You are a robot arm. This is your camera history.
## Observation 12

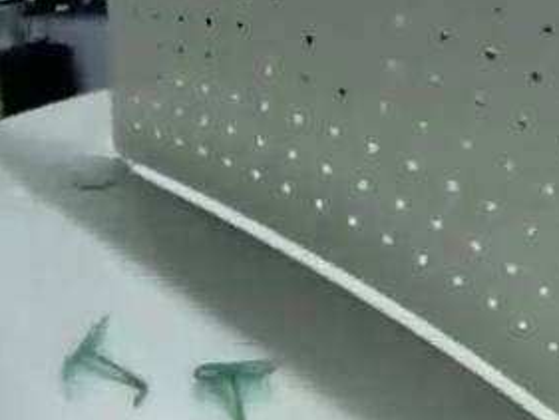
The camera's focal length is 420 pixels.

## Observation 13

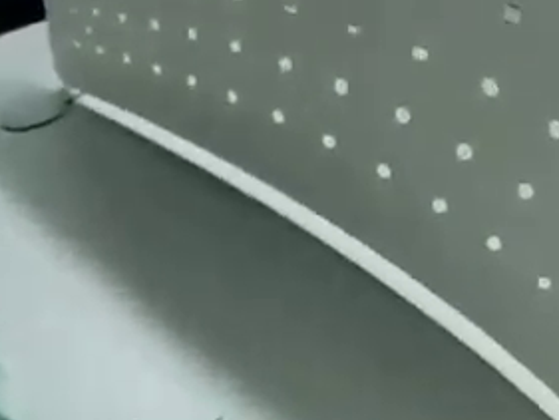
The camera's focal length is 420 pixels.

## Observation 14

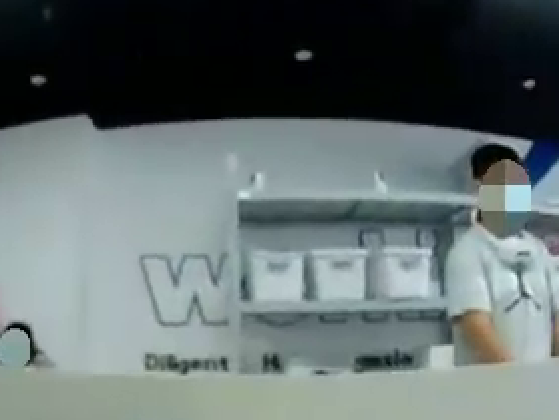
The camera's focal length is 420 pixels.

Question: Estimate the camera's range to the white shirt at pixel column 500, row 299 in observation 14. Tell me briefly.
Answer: Looks like 47.1 inches.

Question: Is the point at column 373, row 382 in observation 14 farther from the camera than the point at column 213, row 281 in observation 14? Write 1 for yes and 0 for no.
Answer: 0

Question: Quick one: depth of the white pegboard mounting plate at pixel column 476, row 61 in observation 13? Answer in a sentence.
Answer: The depth is 4.8 inches.

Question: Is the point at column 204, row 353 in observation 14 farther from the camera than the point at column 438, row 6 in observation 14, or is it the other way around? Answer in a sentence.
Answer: The point at column 204, row 353 in observation 14 is further.

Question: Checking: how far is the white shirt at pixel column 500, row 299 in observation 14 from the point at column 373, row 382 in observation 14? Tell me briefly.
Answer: About 49.4 inches, straight-line.

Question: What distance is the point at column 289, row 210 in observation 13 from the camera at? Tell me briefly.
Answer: Roughly 8.2 inches from the viewpoint.

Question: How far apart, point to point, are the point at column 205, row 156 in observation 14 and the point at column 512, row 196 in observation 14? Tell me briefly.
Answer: Around 80.8 inches, point to point.

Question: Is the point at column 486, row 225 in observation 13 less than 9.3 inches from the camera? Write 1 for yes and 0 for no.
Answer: 1

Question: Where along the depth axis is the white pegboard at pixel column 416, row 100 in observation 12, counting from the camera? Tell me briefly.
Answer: Around 8.6 inches.

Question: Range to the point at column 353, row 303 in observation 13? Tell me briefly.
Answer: 6.9 inches.

